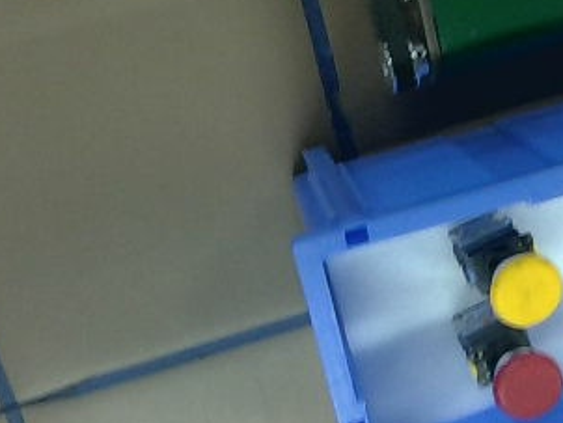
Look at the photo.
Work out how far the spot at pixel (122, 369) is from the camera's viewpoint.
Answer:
~547 millimetres
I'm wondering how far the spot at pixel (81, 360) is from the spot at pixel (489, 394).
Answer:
~255 millimetres
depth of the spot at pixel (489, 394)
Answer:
~549 millimetres
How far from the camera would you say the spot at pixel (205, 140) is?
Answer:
~507 millimetres
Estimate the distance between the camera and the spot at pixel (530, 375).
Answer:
~489 millimetres
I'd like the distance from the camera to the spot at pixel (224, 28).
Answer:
~488 millimetres
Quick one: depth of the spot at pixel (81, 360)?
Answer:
~543 millimetres
